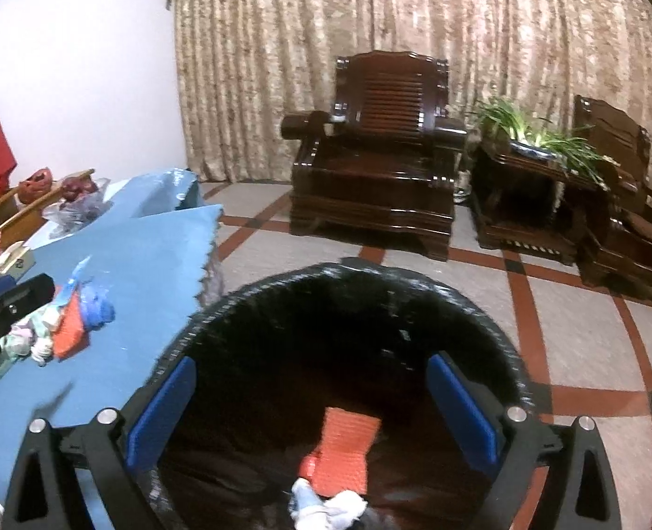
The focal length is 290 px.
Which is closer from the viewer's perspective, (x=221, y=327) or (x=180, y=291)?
(x=221, y=327)

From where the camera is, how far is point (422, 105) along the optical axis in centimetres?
145.8

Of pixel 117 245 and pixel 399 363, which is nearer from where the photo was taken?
pixel 399 363

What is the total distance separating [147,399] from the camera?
0.072m

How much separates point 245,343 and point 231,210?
1.701 metres

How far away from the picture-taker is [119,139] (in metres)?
1.648

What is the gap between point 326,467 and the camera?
34.1cm

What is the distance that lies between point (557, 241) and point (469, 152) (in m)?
0.783

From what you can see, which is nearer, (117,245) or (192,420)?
(192,420)

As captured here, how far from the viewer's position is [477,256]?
128.5 cm

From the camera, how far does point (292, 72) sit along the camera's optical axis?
180.4cm

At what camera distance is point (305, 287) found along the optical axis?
0.327 meters

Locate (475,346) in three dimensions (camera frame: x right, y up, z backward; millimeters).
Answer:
(153, -81, -258)

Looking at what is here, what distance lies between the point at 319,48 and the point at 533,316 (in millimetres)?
2033

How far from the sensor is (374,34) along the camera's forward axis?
1.411 meters

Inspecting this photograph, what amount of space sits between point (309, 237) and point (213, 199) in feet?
3.443

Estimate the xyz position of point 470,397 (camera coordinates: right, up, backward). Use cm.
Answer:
(4.7, -4.2, -7.8)
